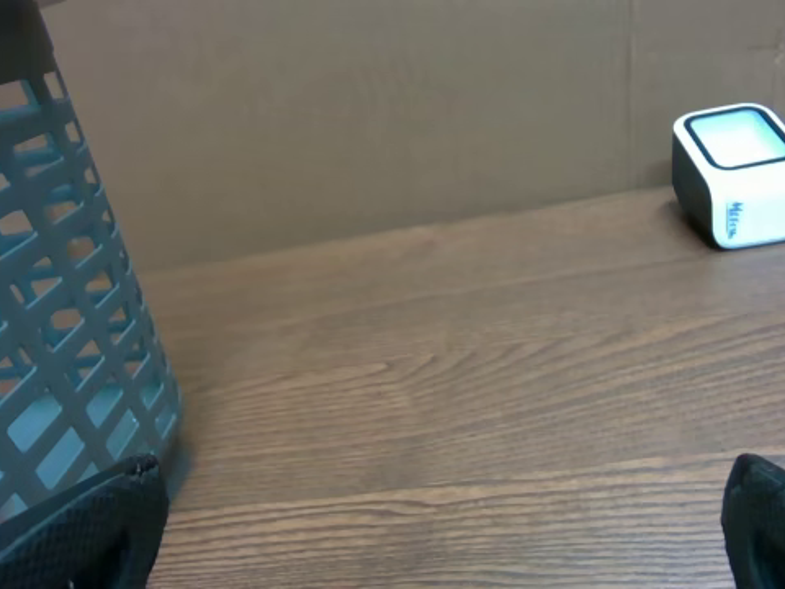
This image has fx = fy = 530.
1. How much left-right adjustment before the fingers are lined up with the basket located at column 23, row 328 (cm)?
left 15
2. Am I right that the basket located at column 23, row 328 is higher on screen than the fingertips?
yes
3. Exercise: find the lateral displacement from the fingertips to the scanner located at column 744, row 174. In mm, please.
right 252
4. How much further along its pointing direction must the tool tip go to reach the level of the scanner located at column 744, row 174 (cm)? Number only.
36
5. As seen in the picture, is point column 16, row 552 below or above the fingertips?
below
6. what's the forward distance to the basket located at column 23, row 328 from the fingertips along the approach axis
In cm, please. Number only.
10
